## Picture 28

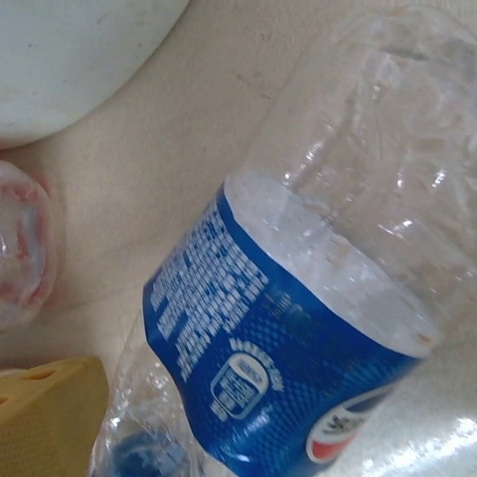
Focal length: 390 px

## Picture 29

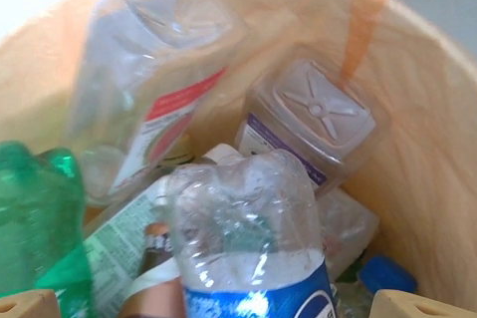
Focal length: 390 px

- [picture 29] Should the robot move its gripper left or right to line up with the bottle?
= left
